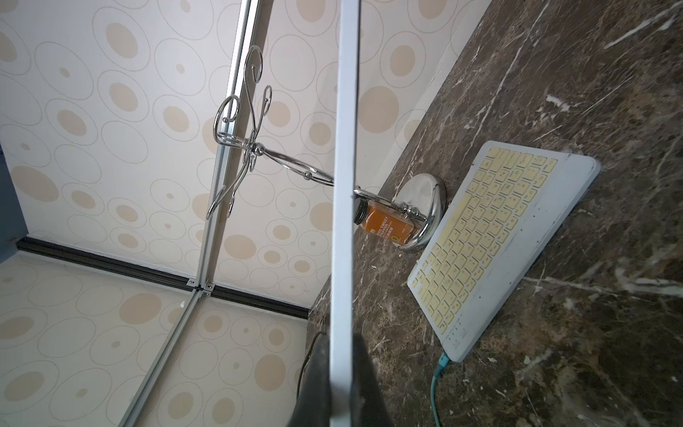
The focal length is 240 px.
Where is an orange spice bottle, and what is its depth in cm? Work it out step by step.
Position in the image: (378, 218)
Opposite edges: (376, 234), (387, 207)
Size in the image = √((387 − 376)² + (234 − 207)²) = 29 px
Actual size ≈ 4.7 cm
Distance from the camera = focal length × actual size / size in the image = 240 × 4.7 / 29 = 38.9 cm
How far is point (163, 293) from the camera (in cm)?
82.5
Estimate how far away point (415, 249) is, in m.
0.423
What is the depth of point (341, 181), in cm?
8.0
